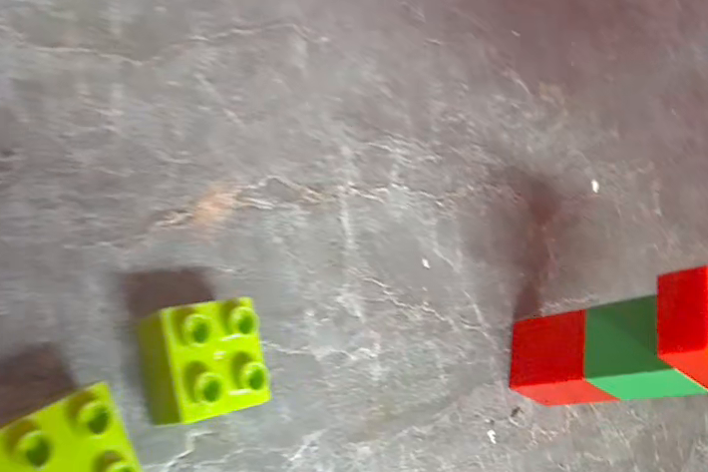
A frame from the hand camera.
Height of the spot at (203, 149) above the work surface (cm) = 0.0
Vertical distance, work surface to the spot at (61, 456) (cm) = 2.0
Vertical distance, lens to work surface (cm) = 19.1
